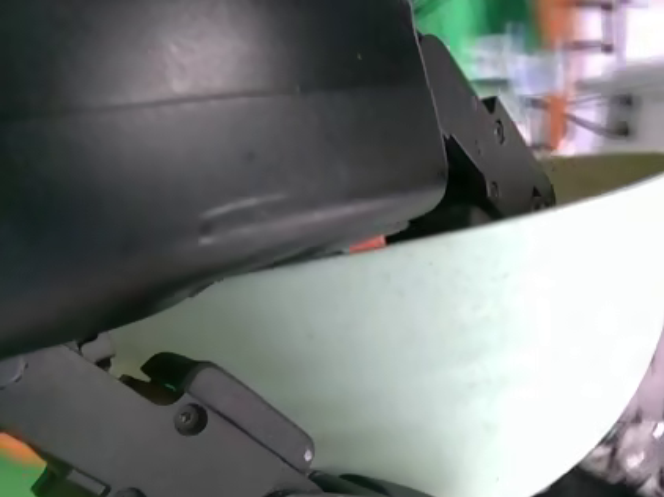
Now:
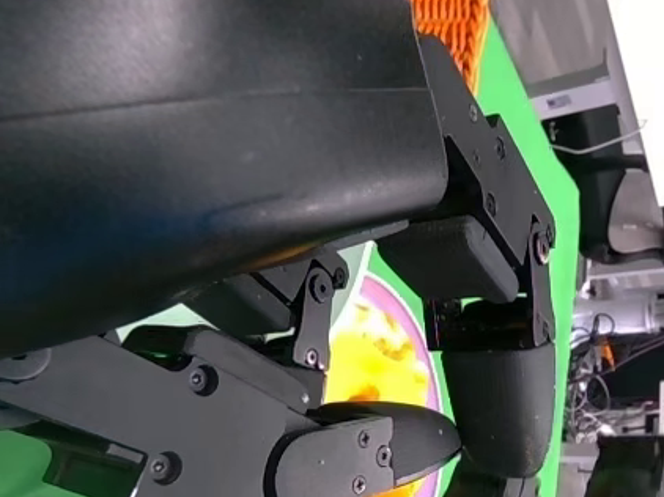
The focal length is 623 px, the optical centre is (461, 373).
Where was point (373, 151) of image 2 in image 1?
moved
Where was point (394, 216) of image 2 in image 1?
on the gripper
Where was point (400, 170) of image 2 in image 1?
moved
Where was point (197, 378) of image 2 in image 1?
on the gripper
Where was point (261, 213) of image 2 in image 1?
on the gripper
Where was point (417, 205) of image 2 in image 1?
on the gripper
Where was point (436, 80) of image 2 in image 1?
on the gripper
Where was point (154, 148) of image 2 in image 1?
on the gripper
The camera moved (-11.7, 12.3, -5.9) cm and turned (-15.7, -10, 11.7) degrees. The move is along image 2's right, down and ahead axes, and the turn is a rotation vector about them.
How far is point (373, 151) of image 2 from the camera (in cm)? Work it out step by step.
In image 1: it moved, so can't triangulate
Estimated depth ~ 7.9 cm
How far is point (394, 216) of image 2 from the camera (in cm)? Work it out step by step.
In image 1: it moves with the camera, so can't triangulate
Estimated depth ~ 8.6 cm
